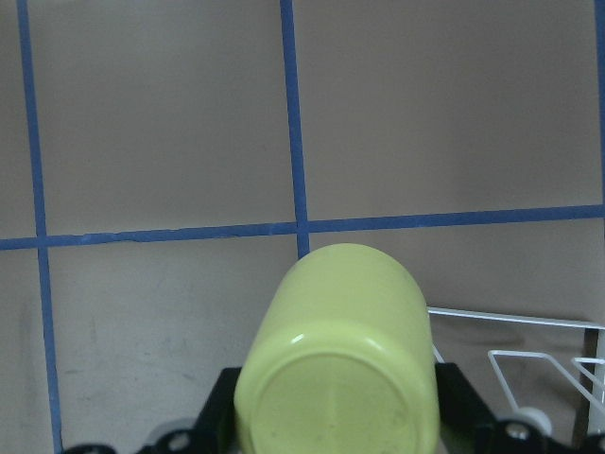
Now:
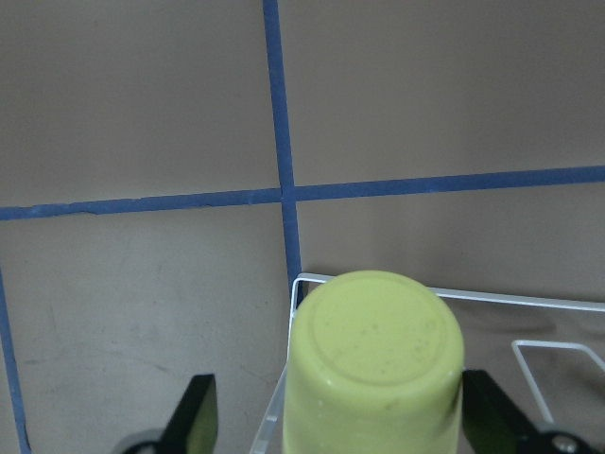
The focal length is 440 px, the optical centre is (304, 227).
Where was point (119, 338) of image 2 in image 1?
[152, 350]
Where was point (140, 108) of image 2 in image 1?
[182, 155]
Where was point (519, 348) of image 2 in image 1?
[494, 357]
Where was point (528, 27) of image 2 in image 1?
[494, 99]
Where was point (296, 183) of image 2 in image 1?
[309, 218]
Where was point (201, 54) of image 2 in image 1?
[234, 114]
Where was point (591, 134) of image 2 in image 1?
[546, 182]
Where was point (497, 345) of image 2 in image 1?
[476, 355]
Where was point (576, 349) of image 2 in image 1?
[541, 358]
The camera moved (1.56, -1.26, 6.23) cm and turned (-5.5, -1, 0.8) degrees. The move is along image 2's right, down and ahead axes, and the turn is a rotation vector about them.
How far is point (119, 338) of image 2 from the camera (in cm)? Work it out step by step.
Match in image 1: (152, 350)
Lens distortion: small
With the camera's turn undone = (152, 350) rotated by (5.5, 1, -0.8) degrees = (165, 307)
Parallax in x = 165 - 119 = 46 px
Pixels from centre = 165 - 304 = -139 px
Depth = (focal length · move right - pixels from centre · move ahead) / parallax = (440 · 1.56 - (-139) · 6.23) / 46 = (686.4 - (-865.97)) / 46 = 1552.37 / 46 = 33.7 cm
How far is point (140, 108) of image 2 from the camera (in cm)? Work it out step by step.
Match in image 1: (182, 155)
Lens distortion: small
With the camera's turn undone = (182, 155) rotated by (5.5, 1, -0.8) degrees = (187, 113)
Parallax in x = 187 - 140 = 47 px
Pixels from centre = 187 - 304 = -117 px
Depth = (focal length · move right - pixels from centre · move ahead) / parallax = (440 · 1.56 - (-117) · 6.23) / 47 = (686.4 - (-728.91)) / 47 = 1415.31 / 47 = 30.1 cm
